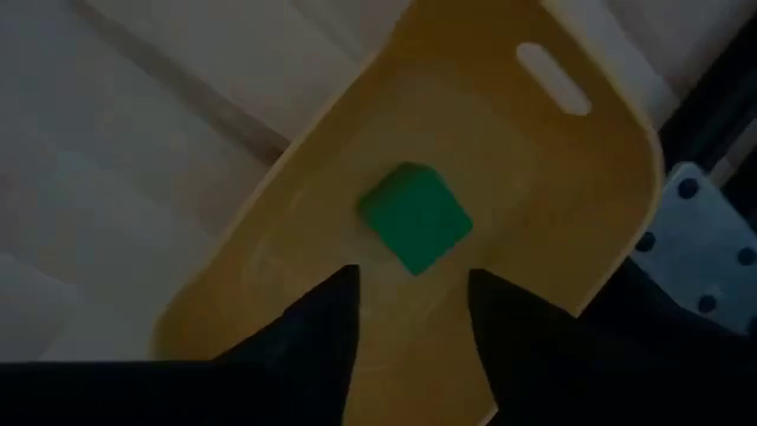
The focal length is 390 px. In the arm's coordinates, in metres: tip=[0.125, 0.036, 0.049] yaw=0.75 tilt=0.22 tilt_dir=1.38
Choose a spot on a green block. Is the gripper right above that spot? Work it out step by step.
Green block: pixel (414, 215)
Where the gripper would land: (394, 245)
Offset right in the picture ≈ 0.007 m
Offset up in the picture ≈ 0.011 m
Picture right, in the arm's axes = (cos(yaw), sin(yaw)) = (cos(0.75), sin(0.75)) = (0.732, 0.682)
Picture up, in the arm's axes = (-sin(yaw), cos(yaw)) = (-0.682, 0.732)
Move = offset right × picture right + offset up × picture up = 0.007 × (0.732, 0.682) + 0.011 × (-0.682, 0.732) = (-0.002, 0.013) m
New position = tip + move = (0.125, 0.036) + (-0.002, 0.013) = (0.123, 0.049) m
Length of the move = √((-0.002)² + 0.013²) = 0.013 m
Lined up (within 0.02 m)? 0.013 < 0.02, so yes
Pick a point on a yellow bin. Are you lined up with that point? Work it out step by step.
Yellow bin: pixel (591, 155)
Where the gripper would land: (394, 245)
Offset right in the picture ≈ 0.076 m
Offset up in the picture ≈ 0.033 m
Picture right, in the arm's axes = (cos(yaw), sin(yaw)) = (cos(0.75), sin(0.75)) = (0.732, 0.682)
Picture up, in the arm's axes = (-sin(yaw), cos(yaw)) = (-0.682, 0.732)
Move = offset right × picture right + offset up × picture up = 0.076 × (0.732, 0.682) + 0.033 × (-0.682, 0.732) = (0.033, 0.076) m
New position = tip + move = (0.125, 0.036) + (0.033, 0.076) = (0.158, 0.112) m
Length of the move = √(0.033² + 0.076²) = 0.083 m
Lined up (within 0.02 m)? 0.083 ≥ 0.02, so no
